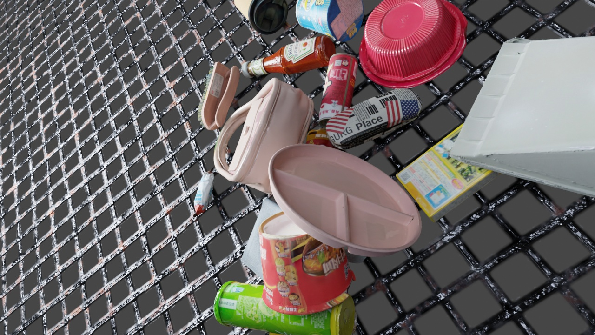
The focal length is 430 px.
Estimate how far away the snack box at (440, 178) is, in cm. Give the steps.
Edges: (396, 176), (462, 126)
Physical size ~ 12.2 cm
Size in pixels = sqrt((462 - 396)**2 + (176 - 126)**2) = 83 px
Distance from the camera = focal length * physical size / size in pixels = 430 * 12.2 / 83 = 63.2 cm
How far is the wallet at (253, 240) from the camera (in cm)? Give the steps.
Edges: (271, 199), (251, 270)
Physical size ~ 12.3 cm
Size in pixels = sqrt((271 - 251)**2 + (270 - 199)**2) = 74 px
Distance from the camera = focal length * physical size / size in pixels = 430 * 12.3 / 74 = 71.5 cm
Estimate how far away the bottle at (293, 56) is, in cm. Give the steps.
Edges: (241, 71), (335, 47)
Physical size ~ 19.4 cm
Size in pixels = sqrt((335 - 241)**2 + (71 - 47)**2) = 97 px
Distance from the camera = focal length * physical size / size in pixels = 430 * 19.4 / 97 = 86.0 cm
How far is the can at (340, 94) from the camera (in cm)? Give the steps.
Edges: (337, 53), (324, 126)
Physical size ~ 13.4 cm
Size in pixels = sqrt((337 - 324)**2 + (126 - 53)**2) = 74 px
Distance from the camera = focal length * physical size / size in pixels = 430 * 13.4 / 74 = 77.9 cm
